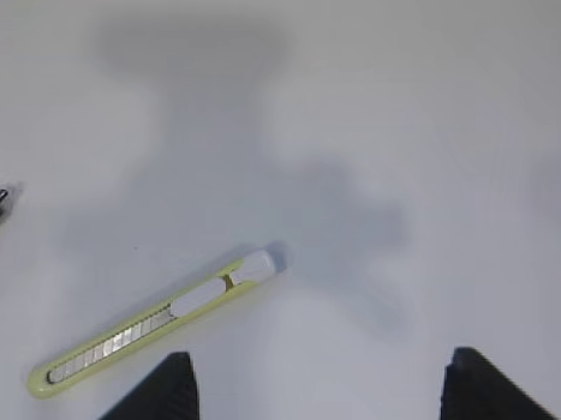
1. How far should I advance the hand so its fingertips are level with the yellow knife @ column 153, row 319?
0.140 meters
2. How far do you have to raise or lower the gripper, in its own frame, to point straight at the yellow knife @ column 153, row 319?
Down 0.075 meters
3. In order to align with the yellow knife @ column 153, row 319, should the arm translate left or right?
Left
